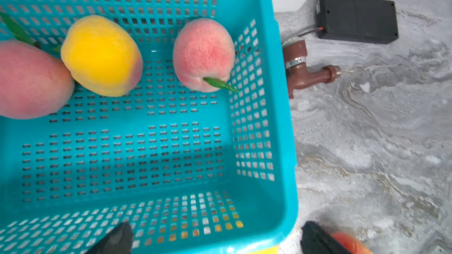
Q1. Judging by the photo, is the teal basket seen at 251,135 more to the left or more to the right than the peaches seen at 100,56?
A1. Right.

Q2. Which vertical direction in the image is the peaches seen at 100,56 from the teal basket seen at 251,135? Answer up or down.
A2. Up.

